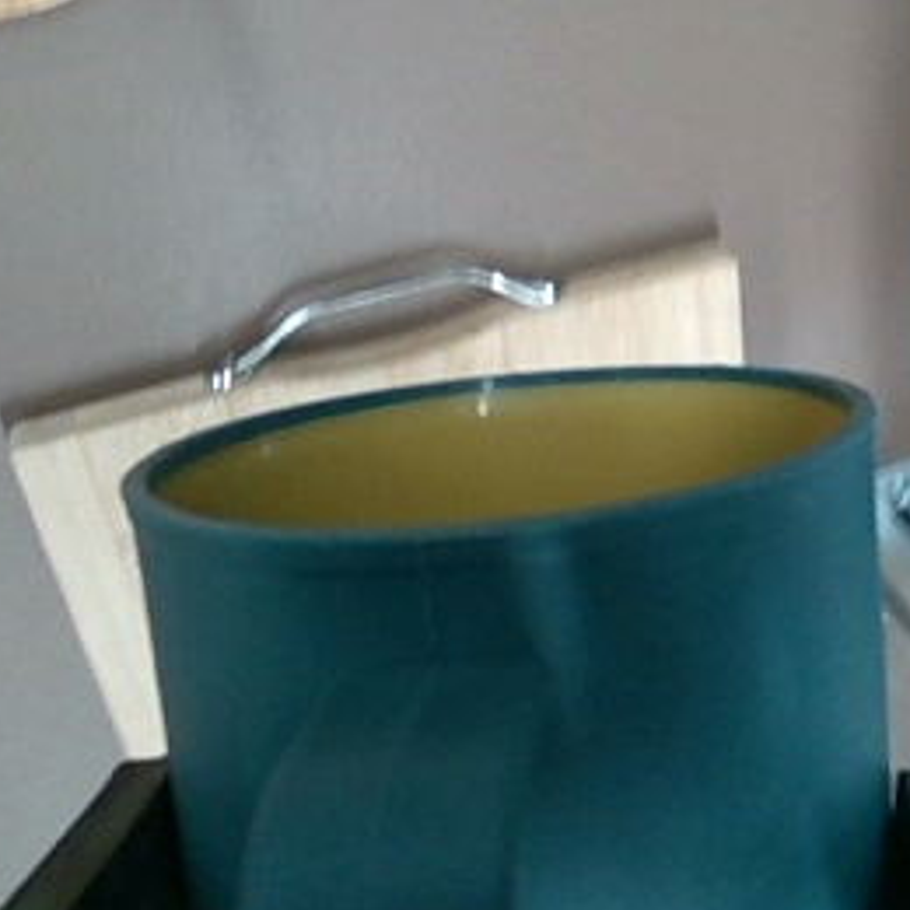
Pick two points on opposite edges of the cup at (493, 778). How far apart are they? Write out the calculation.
True size ≈ 7.0 cm
Edges: (177, 791), (887, 763)
Size in pixels = sqrt((887 - 177)^2 + (791 - 763)^2) = 711 px
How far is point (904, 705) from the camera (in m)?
0.63
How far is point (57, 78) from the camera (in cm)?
37.6
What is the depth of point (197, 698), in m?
0.12
